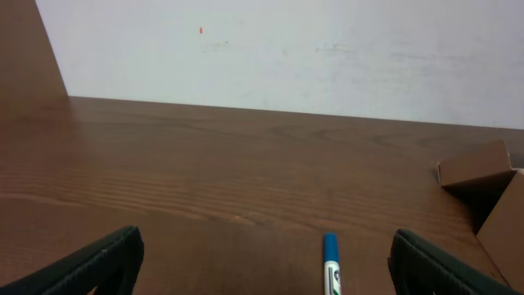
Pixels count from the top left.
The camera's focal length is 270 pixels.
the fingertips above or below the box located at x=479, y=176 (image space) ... Below.
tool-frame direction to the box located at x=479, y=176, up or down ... Down.
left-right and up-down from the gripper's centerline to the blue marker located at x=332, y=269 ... Right by 67 millimeters / down by 148 millimeters.
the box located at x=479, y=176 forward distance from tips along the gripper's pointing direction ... 200 millimeters.
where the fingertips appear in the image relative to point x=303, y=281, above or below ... Above.
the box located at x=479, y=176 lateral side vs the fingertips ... Right.
